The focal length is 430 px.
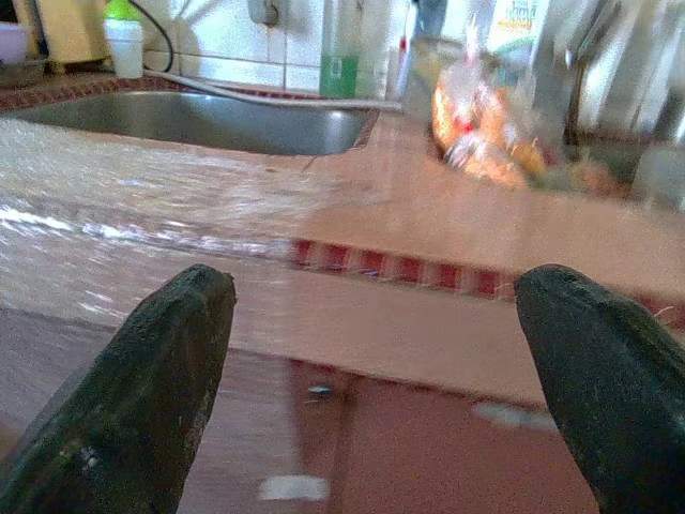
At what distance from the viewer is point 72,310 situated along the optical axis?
0.849 ft

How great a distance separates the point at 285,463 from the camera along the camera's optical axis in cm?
37.7

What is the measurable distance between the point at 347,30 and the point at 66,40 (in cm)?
40.8

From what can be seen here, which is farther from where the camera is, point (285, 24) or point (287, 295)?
point (285, 24)

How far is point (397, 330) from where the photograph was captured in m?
0.230

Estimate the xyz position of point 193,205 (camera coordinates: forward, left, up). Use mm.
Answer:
(255, 88, 27)

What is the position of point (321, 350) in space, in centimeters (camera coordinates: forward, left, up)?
(24.5, 1.2, -5.6)

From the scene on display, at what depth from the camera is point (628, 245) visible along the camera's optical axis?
10.19 inches

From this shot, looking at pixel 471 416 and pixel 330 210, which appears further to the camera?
pixel 471 416

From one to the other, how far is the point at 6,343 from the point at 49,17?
1.688 feet

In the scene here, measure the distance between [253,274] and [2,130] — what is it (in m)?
0.300

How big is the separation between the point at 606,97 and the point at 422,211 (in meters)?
0.493

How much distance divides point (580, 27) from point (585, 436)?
2.158 ft

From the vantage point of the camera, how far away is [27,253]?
24.9 cm

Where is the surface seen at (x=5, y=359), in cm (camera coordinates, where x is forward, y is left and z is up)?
(31.9, 25.0, -8.0)

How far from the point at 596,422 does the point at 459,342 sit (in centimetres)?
15.5

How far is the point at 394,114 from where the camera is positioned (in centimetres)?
59.4

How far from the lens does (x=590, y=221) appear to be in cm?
29.1

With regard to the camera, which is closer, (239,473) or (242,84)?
(239,473)

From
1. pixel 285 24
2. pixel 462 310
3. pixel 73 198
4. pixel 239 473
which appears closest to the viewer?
pixel 462 310

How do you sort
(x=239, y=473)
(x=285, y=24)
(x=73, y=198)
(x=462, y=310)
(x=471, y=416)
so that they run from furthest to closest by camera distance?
(x=285, y=24) > (x=239, y=473) > (x=471, y=416) > (x=73, y=198) > (x=462, y=310)

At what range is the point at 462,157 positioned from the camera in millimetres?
406

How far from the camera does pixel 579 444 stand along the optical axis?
0.258 ft
